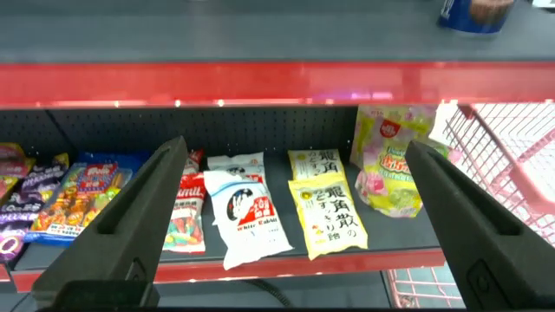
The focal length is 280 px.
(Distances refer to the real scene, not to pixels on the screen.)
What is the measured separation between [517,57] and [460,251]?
243 mm

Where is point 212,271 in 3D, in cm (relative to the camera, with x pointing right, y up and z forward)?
(-11.0, -18.1, 47.7)

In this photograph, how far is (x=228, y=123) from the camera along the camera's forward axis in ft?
1.919

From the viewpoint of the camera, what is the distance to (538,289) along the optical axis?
0.065 meters

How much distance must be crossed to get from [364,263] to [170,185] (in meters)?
0.465

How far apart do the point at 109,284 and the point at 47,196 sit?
633mm

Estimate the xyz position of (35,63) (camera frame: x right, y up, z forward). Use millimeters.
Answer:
(-200, 81, 233)

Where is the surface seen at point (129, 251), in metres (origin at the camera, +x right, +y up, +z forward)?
(-0.041, -0.024, 0.077)

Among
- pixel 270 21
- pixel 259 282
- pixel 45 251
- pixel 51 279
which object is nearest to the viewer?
pixel 51 279

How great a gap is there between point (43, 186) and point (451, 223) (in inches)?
27.59

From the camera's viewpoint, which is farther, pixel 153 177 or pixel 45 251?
pixel 45 251

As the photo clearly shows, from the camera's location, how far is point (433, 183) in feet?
0.353

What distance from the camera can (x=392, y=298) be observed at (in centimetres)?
74.4

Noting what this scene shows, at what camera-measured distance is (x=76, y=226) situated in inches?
19.37

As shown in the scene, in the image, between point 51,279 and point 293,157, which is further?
point 293,157

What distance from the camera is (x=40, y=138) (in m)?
0.595

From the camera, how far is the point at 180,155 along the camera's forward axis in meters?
0.121

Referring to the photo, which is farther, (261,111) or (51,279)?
(261,111)

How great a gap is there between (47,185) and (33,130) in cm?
11.9

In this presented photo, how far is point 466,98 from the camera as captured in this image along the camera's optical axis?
25.6 cm

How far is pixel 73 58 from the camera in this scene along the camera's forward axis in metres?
0.233

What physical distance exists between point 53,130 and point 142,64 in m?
0.493

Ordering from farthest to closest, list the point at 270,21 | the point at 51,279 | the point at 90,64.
the point at 270,21
the point at 90,64
the point at 51,279
